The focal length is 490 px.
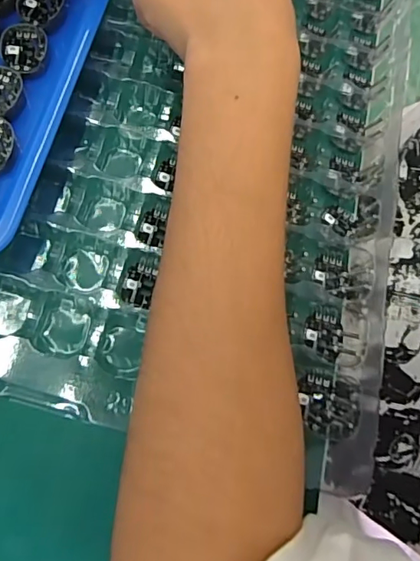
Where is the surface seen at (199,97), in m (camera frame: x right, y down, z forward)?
(-0.004, -0.077, 0.193)

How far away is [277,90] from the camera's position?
7.64 inches

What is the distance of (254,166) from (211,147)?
0.019 meters

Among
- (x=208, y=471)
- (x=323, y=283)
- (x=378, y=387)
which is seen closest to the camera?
(x=208, y=471)

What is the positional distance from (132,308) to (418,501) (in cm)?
15.1

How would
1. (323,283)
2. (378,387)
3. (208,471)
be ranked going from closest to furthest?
1. (208,471)
2. (323,283)
3. (378,387)

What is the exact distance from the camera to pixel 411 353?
311 millimetres

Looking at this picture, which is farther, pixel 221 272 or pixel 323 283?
pixel 323 283

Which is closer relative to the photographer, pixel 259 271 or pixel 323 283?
pixel 259 271

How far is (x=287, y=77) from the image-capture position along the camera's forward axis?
7.71 inches

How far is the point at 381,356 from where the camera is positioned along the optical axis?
12.89 inches

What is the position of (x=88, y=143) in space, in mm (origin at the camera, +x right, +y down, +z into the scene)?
(-72, -81, 271)

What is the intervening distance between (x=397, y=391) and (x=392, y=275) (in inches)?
2.61

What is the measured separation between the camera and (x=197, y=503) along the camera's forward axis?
0.585ft

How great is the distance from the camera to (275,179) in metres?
0.195

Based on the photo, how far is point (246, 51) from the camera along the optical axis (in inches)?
7.53

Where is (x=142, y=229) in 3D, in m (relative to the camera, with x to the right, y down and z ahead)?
(-0.037, -0.030, 0.267)

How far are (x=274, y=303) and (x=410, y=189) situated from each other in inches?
6.15

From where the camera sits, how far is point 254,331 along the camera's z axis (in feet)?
0.611

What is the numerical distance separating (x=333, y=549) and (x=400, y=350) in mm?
156

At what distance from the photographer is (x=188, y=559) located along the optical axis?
177 mm

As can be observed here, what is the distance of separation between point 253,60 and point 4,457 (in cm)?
21.8
